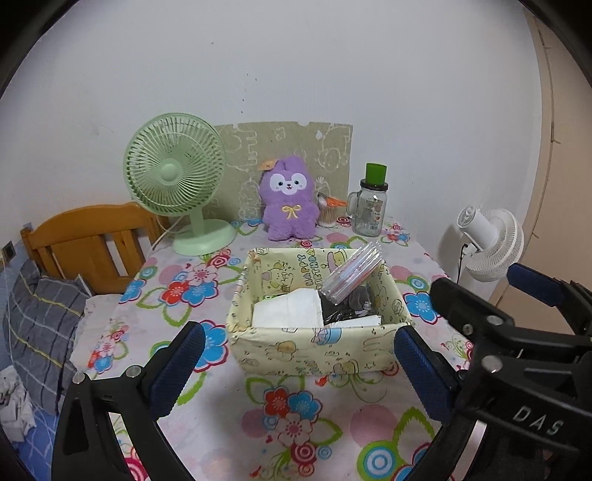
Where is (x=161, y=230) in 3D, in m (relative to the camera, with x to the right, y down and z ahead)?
(-0.414, -0.085, 0.598)

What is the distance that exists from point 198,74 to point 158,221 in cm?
43.4

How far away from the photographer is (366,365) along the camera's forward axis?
0.814ft

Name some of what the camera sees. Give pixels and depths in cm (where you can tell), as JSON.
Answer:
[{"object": "clear tube-shaped pack", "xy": [352, 272]}, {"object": "green lid", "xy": [376, 174], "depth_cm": 49.5}, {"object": "small cup", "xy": [328, 213], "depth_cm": 59.3}, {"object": "wooden chair", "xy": [89, 241]}, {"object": "pale yellow cartoon-print fabric box", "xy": [318, 352], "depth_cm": 22.2}, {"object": "purple plush rabbit", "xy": [289, 204], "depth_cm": 52.4}]

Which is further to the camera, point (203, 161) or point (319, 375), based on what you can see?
point (203, 161)

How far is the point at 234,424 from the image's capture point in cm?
20.2

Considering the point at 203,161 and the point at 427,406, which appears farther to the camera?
the point at 203,161

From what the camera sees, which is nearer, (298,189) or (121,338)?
(121,338)

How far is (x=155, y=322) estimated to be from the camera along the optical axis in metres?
0.32

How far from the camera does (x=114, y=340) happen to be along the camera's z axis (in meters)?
0.27

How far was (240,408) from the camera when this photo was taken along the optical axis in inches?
8.71

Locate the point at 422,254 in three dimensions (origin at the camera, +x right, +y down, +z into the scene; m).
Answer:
(0.307, -0.010, 0.506)

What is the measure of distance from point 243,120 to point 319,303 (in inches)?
20.09

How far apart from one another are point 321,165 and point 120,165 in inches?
24.26

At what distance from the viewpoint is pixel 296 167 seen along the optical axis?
0.55m

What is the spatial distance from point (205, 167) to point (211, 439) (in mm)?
426

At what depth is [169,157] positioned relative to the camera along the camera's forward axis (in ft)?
1.09

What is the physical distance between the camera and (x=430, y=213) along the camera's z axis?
0.72 meters
